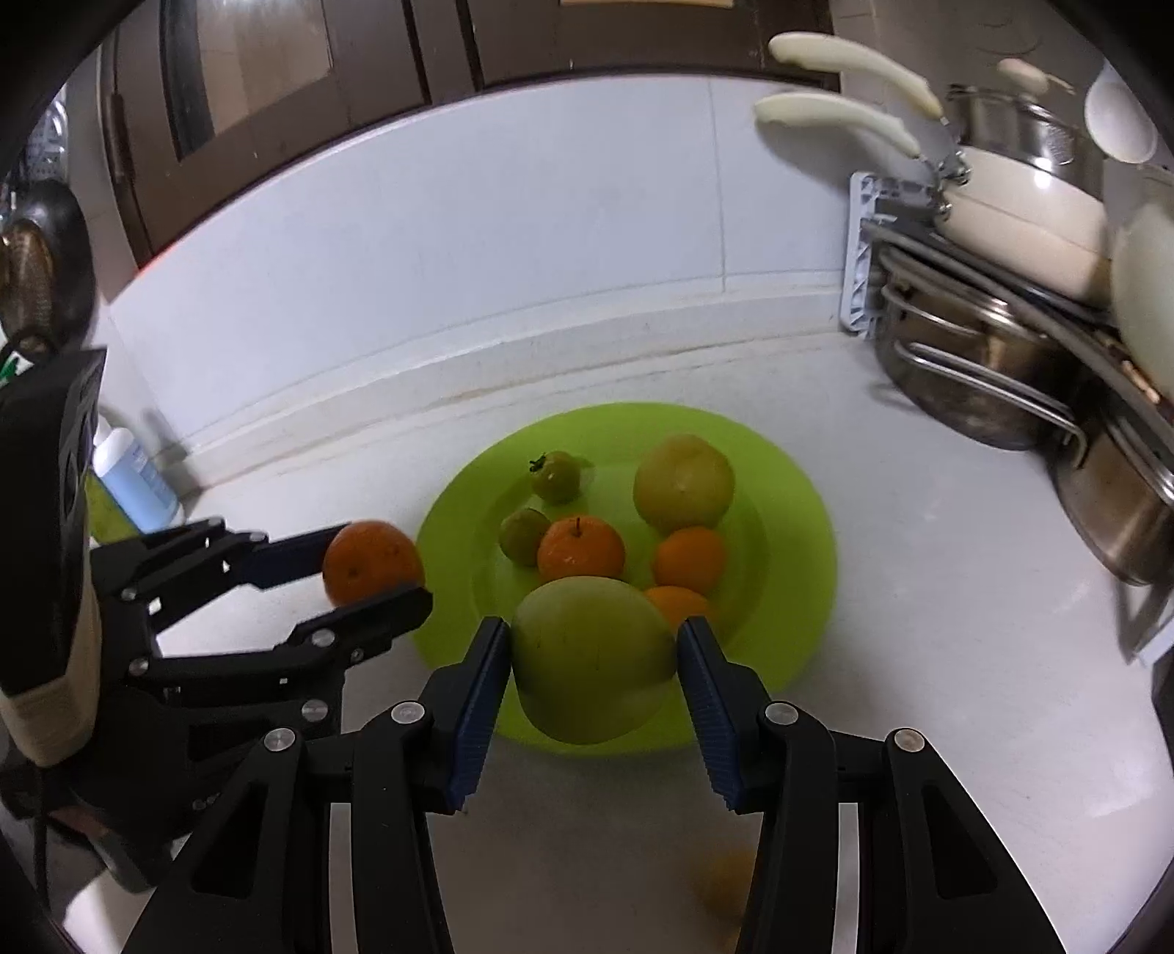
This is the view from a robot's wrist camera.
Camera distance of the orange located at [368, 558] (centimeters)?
That's 14.5 centimeters.
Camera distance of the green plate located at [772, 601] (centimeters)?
That's 19.0 centimeters.
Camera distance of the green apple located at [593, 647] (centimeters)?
That's 9.7 centimeters.
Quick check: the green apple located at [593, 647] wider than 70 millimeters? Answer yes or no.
no
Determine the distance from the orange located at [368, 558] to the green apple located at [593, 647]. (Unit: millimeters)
94 millimeters
